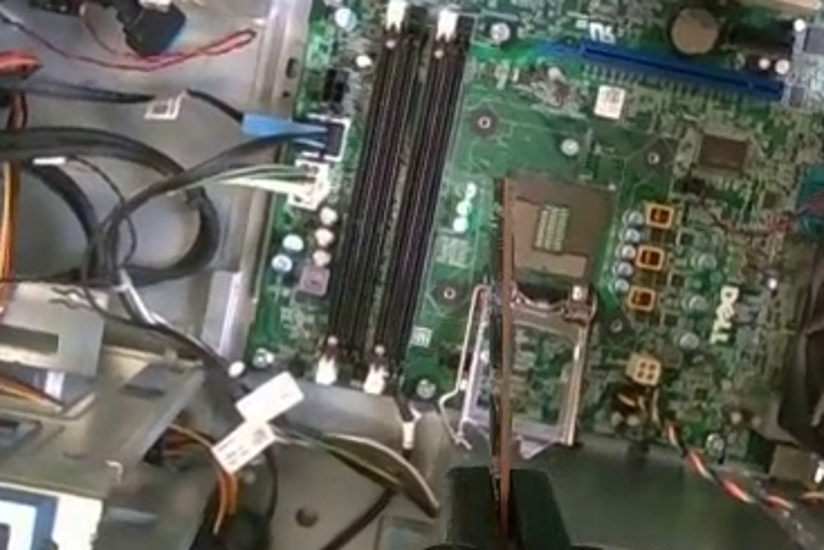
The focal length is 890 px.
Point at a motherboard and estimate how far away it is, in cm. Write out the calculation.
Position in the image: (593, 61)
Opposite edges: (302, 84), (804, 203)
Size in pixels = √((804 − 302)² + (203 − 84)²) = 516 px
True size ≈ 22.4 cm
Distance from the camera = focal length × true size ÷ size in pixels = 890 × 22.4 ÷ 516 = 38.6 cm
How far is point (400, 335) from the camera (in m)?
0.377
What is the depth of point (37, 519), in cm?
22.8
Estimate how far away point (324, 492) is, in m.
0.396
